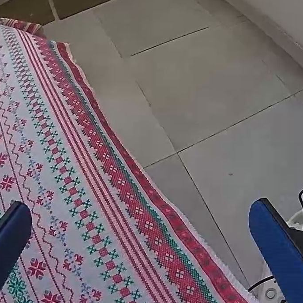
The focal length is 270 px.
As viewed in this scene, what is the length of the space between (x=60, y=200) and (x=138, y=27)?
2.084ft

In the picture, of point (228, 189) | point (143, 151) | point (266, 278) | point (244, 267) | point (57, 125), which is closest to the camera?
point (57, 125)

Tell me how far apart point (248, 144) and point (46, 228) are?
410 mm

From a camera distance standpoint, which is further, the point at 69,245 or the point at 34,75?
the point at 34,75

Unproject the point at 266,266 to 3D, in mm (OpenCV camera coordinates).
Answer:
(185, 188, 386)

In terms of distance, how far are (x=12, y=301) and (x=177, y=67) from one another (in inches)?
22.55

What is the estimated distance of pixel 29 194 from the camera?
22.0cm

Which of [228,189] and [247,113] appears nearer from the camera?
[228,189]

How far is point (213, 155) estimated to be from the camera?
1.652 feet

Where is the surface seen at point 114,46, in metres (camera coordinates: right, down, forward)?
(-0.098, -0.279, 0.684)

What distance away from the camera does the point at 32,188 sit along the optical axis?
222 mm

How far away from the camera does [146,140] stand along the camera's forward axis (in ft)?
1.766

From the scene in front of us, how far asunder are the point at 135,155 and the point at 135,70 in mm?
227

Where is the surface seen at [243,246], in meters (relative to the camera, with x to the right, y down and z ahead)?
(0.154, 0.160, 0.418)

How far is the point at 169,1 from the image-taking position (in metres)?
0.757

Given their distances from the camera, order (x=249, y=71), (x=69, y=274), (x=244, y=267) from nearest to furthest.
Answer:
(x=69, y=274) < (x=244, y=267) < (x=249, y=71)

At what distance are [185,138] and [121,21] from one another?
443 mm

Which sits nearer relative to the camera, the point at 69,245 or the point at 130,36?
the point at 69,245

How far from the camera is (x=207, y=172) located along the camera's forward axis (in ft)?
1.608

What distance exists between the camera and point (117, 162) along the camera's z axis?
0.240 meters

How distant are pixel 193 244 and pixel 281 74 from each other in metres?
0.517

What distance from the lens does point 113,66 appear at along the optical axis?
64.9 cm

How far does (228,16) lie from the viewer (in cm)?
68.9
